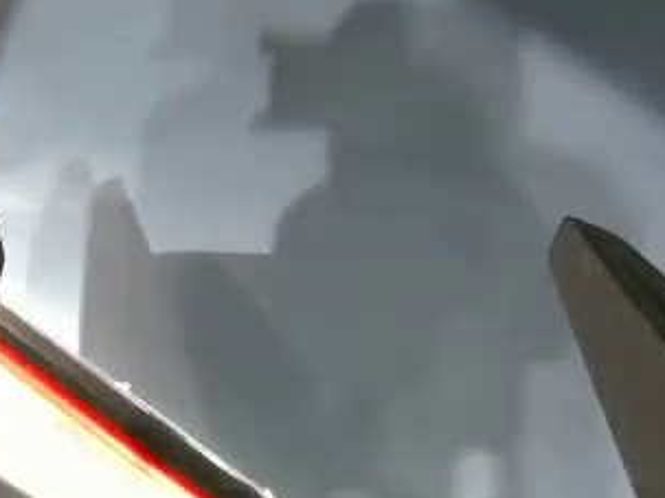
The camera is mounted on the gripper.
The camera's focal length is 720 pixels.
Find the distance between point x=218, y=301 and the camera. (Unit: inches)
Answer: That's 7.2 inches.
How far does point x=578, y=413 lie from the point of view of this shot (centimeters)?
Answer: Point x=578, y=413 sits about 19.1 centimeters away.
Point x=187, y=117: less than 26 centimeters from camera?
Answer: Yes.
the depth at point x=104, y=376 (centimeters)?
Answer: The depth is 17.9 centimeters.
